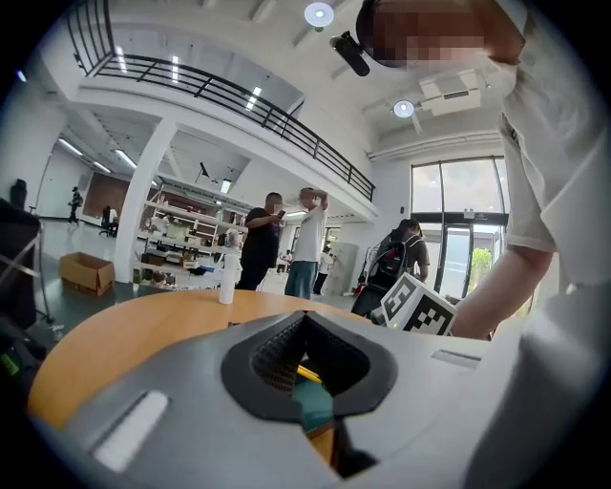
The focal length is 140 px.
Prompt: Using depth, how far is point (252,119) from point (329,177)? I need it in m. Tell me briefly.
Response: About 1.89 m.

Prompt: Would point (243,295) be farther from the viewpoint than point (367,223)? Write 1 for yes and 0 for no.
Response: 0

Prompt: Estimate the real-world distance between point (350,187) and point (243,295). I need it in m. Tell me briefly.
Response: Close to 3.39 m.

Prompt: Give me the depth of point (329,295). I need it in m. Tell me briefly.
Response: About 4.49 m from the camera.

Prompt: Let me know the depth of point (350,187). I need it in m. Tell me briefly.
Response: Around 3.29 m.

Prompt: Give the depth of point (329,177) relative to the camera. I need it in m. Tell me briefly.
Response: Somewhere near 2.86 m.

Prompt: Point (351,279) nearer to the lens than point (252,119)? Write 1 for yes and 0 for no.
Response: 0

